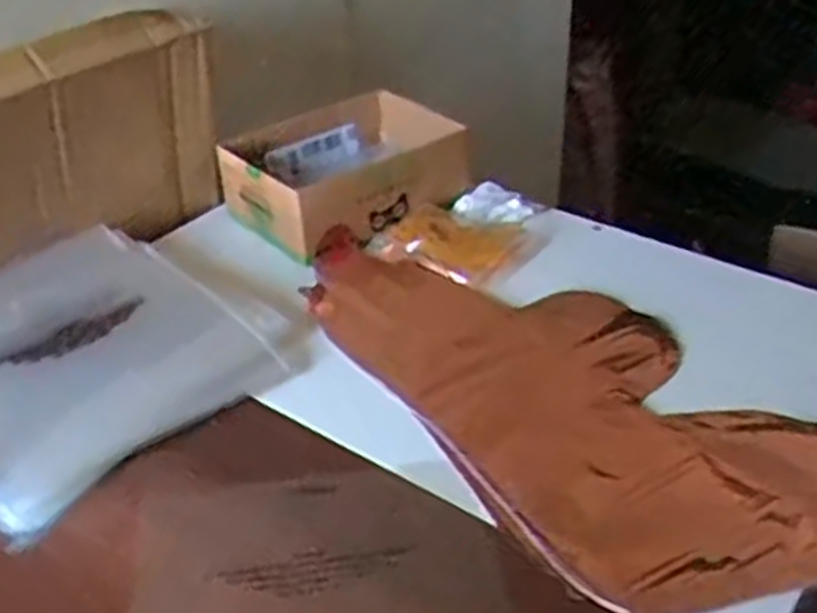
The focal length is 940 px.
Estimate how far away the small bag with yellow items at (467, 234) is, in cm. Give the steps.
Endpoints: (384, 259), (531, 201)
Actual size ~ 13.6 cm
Size in pixels = sqrt((531 - 384)**2 + (259 - 201)**2) = 158 px
Depth = focal length * actual size / size in pixels = 940 * 13.6 / 158 = 80.9 cm
